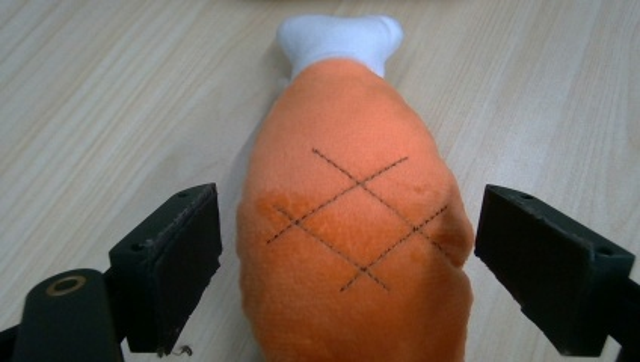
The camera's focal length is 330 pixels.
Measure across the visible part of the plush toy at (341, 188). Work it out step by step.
True span ≈ 6.9 cm
Edges: (245, 188), (456, 188)
Apparent span = 456 - 245 = 211 px
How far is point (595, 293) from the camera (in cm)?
6.4
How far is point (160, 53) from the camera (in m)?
0.161
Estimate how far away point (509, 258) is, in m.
0.085
